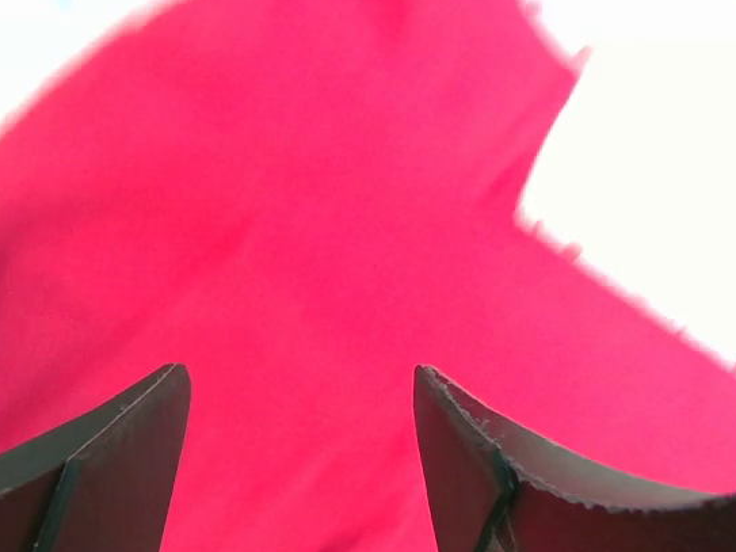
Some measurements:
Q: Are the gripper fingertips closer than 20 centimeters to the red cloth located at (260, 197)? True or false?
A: true
